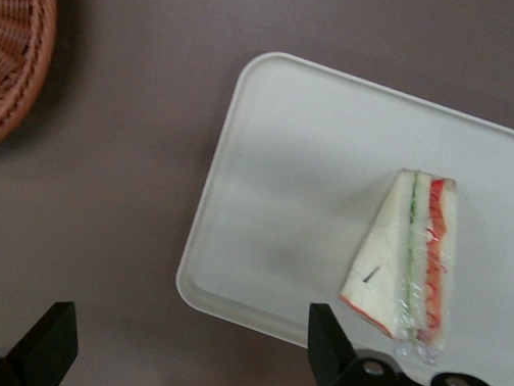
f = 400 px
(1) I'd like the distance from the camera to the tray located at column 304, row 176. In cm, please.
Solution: About 36.7 cm
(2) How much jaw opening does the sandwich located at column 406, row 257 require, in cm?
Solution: About 7.7 cm
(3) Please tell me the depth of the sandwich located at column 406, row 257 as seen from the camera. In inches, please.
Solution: About 12.0 in
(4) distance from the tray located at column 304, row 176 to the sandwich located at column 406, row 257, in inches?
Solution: About 4.4 in
